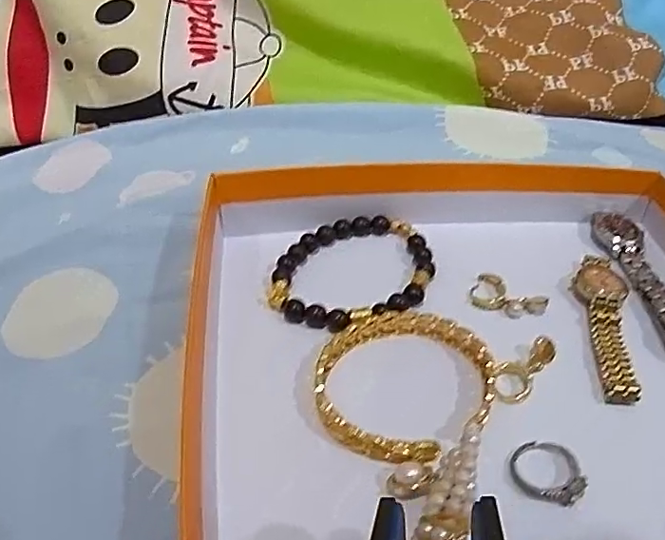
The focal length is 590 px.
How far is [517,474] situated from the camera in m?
0.16

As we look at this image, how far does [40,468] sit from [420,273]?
0.500 ft

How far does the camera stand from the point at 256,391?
0.602ft

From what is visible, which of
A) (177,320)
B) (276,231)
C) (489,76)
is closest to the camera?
(177,320)

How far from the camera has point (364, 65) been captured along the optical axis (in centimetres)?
39.2

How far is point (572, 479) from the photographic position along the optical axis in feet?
0.51

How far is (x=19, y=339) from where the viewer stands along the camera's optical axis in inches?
7.98

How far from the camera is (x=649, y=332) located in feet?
0.67

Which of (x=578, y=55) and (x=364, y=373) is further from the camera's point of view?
(x=578, y=55)

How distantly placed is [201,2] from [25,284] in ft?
0.81

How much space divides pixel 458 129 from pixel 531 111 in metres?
0.09

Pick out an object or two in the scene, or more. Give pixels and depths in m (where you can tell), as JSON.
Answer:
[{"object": "shallow orange-rimmed box", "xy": [196, 430], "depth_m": 0.152}, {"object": "gold chain bracelet", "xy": [386, 392]}]

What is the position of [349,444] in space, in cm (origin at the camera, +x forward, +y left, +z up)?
(16.7, -0.4, -5.1)

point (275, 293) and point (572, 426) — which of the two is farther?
point (275, 293)

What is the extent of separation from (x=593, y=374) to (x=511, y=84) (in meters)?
0.25

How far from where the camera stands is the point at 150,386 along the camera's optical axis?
18.7 centimetres

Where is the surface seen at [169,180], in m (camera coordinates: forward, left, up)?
(0.281, 0.081, 0.046)

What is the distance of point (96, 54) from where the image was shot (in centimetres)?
34.1
